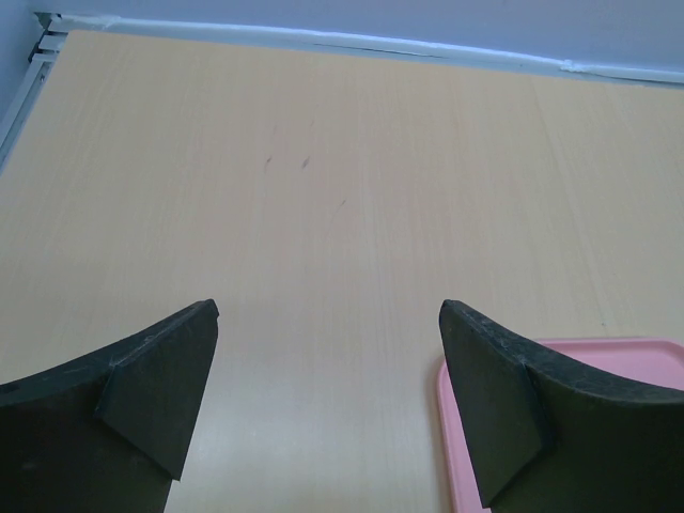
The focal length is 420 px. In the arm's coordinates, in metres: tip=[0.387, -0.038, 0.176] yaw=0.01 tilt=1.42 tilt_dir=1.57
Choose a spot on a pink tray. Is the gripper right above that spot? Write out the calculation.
Pink tray: pixel (654, 362)
Spot straight below the gripper: (313, 404)
Error right in the picture ≈ 0.264 m
Error up in the picture ≈ 0.034 m
Picture right, in the arm's axes = (cos(yaw), sin(yaw)) = (cos(0.01), sin(0.01)) = (1.000, 0.010)
Picture up, in the arm's axes = (-sin(yaw), cos(yaw)) = (-0.010, 1.000)
Move = error right * picture right + error up * picture up = 0.264 * (1.000, 0.010) + 0.034 * (-0.010, 1.000) = (0.264, 0.037) m
Target = tip + move = (0.387, -0.038) + (0.264, 0.037) = (0.651, -0.001) m
Length of the move = sqrt(0.264^2 + 0.037^2) = 0.267 m
Lined up (within 0.02 m)? 0.267 >= 0.02, so no
